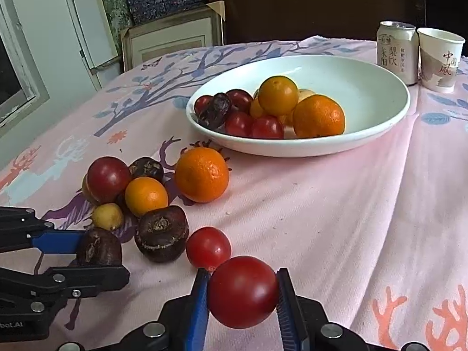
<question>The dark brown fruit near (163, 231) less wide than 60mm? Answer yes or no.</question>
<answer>yes</answer>
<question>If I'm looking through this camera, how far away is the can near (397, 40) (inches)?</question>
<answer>11.7in</answer>
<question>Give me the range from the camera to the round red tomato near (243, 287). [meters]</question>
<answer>0.104m</answer>
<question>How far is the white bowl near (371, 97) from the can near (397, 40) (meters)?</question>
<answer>0.105m</answer>
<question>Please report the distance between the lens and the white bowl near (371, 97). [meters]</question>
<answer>0.306m</answer>
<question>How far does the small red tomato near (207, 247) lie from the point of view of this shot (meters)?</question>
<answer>0.176m</answer>
